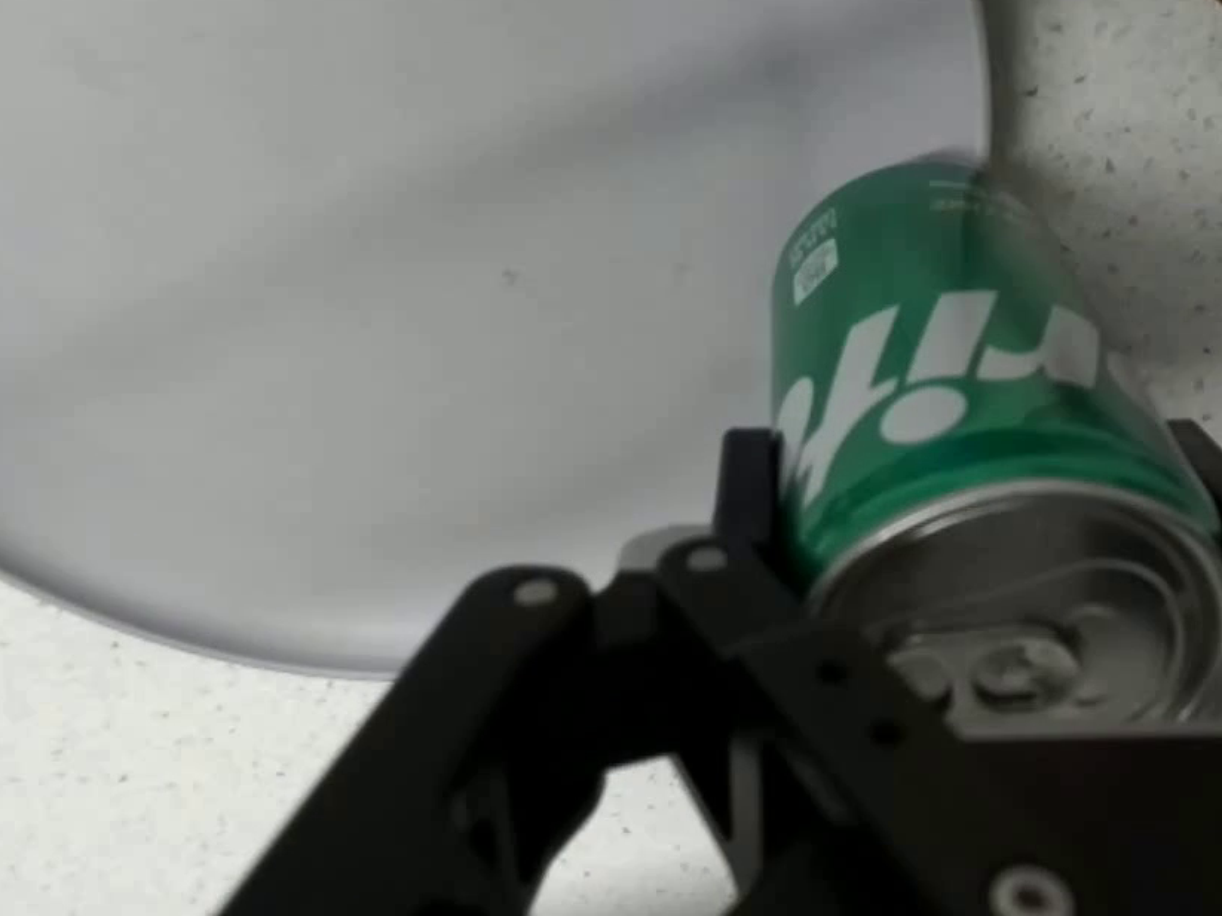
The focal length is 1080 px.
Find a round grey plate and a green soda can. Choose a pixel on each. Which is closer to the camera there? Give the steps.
Round grey plate: at (325, 141), depth ≈ 21.7 cm
Green soda can: at (998, 505), depth ≈ 12.6 cm
Comparison: 12.6 < 21.7
Closer: green soda can
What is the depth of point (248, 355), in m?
0.24
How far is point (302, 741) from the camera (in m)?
0.31
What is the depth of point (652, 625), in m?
0.12
